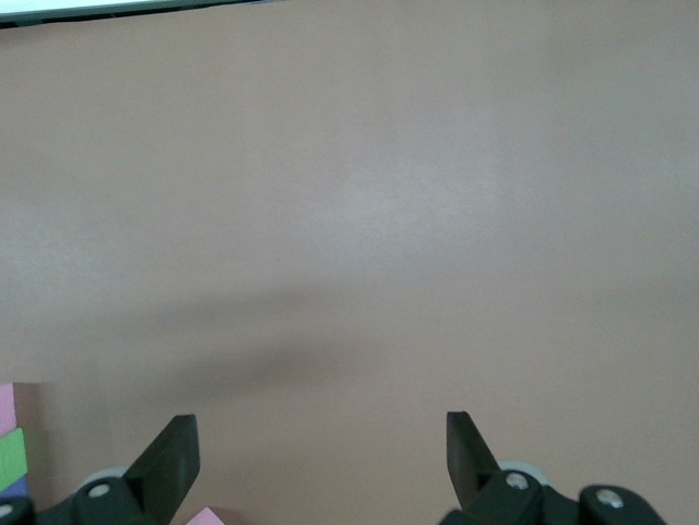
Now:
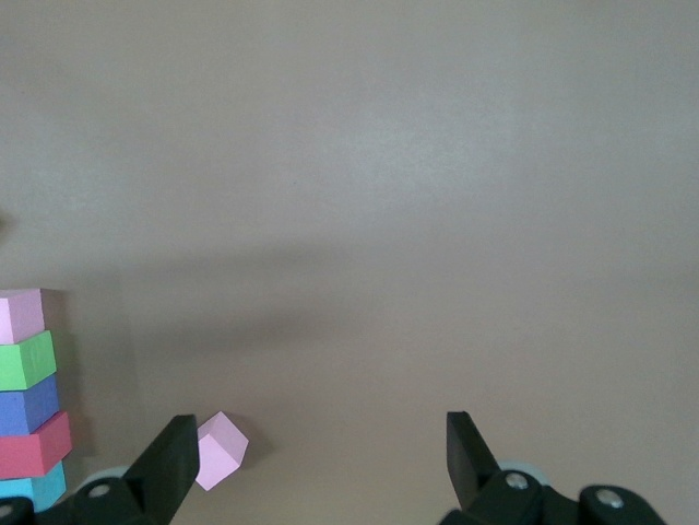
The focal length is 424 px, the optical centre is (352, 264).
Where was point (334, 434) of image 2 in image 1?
out of view
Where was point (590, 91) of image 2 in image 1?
[569, 152]
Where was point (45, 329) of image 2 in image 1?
[16, 427]
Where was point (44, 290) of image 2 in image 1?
[17, 384]
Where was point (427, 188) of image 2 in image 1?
[413, 257]
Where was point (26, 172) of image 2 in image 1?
[2, 262]
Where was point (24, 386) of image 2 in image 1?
out of view
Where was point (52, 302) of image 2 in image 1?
[26, 395]
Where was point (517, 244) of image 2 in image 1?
[510, 309]
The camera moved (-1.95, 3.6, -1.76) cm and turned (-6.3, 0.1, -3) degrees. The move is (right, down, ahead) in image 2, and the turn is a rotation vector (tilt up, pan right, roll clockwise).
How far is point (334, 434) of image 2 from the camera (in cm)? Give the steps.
Match in image 1: out of view, so can't triangulate
Estimated depth ≈ 61.9 cm
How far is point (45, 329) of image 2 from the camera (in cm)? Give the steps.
Match in image 1: (16, 427)
Lens distortion: small
Corrected for the turn = (16, 427) rotated by (6.3, -0.1, 3) degrees = (19, 359)
Parallax in y = 359 - 329 = 30 px
Pixels from centre = 359 - 264 = 95 px
Depth = (focal length × move down - pixels from centre × move ahead) / parallax = (424 × 3.6 - 95 × (-1.76)) / 30 = (1526.4 - (-167.2)) / 30 = 1693.6 / 30 = 56.5 cm
